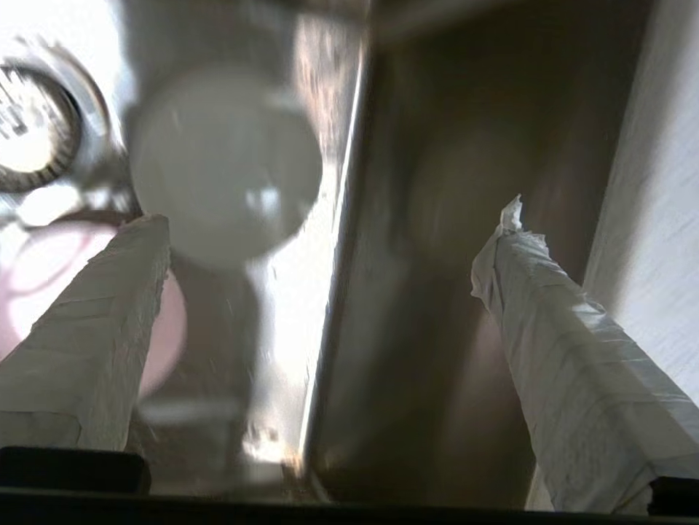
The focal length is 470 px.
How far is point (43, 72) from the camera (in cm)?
29.9
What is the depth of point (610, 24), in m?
0.190
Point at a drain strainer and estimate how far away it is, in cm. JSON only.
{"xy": [10, 119], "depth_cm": 29.9}
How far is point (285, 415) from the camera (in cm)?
39.4
